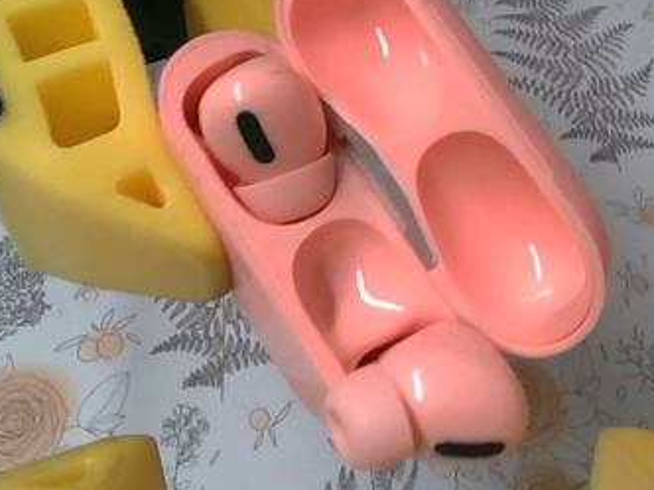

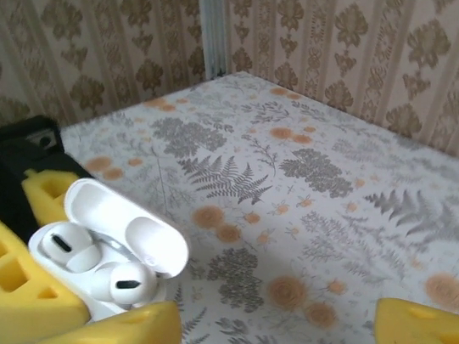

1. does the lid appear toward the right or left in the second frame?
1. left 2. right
1. left
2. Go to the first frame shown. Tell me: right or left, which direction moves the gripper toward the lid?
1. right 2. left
1. right
